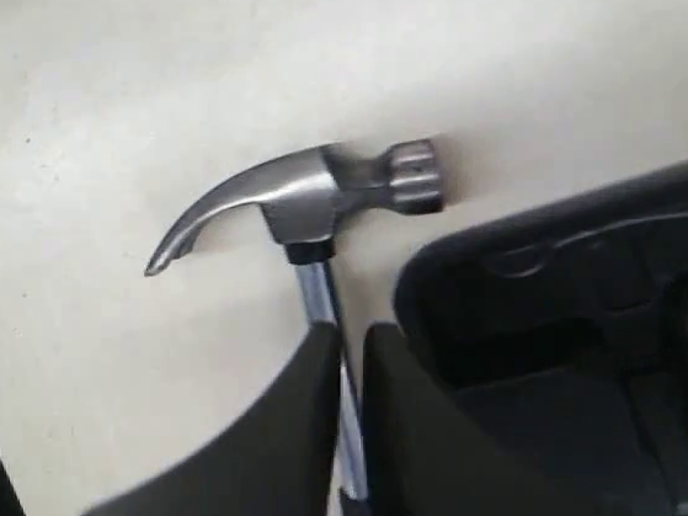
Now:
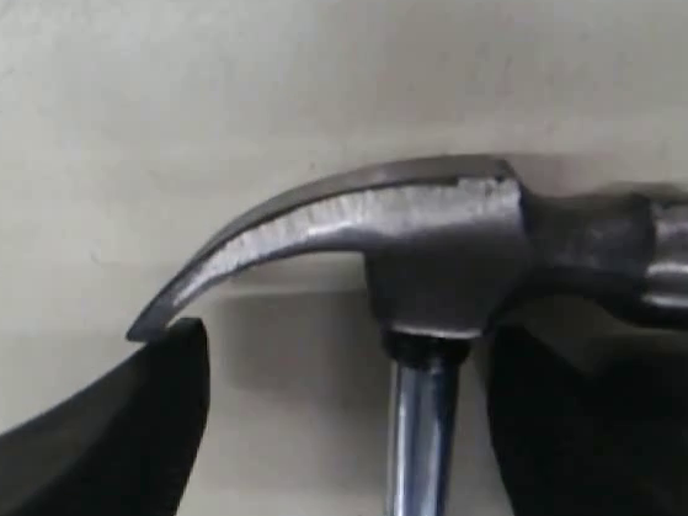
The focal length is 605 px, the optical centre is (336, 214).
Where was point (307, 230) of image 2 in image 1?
[226, 200]
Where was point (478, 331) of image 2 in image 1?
[329, 235]
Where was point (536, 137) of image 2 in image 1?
[352, 129]
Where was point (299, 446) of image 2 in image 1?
[267, 352]
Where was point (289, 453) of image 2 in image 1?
[263, 359]
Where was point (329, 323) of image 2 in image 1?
[266, 265]
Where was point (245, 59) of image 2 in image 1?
[188, 122]
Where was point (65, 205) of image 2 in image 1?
[104, 228]
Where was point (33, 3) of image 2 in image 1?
[70, 117]
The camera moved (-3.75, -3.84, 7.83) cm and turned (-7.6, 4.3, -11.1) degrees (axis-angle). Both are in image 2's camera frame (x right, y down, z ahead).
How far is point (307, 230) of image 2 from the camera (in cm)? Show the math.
In image 1: (226, 200)
Lens distortion: small
With the camera's turn undone = (226, 200) rotated by (7.6, -4.3, 11.1) degrees = (189, 92)
Disparity in y = 92 - 230 = -138 px
Pixels from centre = 92 - 214 = -122 px
Depth = (focal length × move down - pixels from centre × move ahead) / disparity = (605 × (-3.84) - (-122) × 7.83) / (-138) = (-2323.2 - (-955.26)) / (-138) = -1367.94 / (-138) = 9.9 cm
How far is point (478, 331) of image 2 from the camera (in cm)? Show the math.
In image 1: (329, 235)
Lens distortion: small
With the camera's turn undone = (329, 235) rotated by (7.6, -4.3, 11.1) degrees = (287, 149)
Disparity in x = 287 - 478 = -191 px
Pixels from centre = 287 - 336 = -49 px
Depth = (focal length × move right - pixels from centre × move ahead) / disparity = (605 × (-3.75) - (-49) × 7.83) / (-191) = (-2268.75 - (-383.67)) / (-191) = -1885.08 / (-191) = 9.9 cm
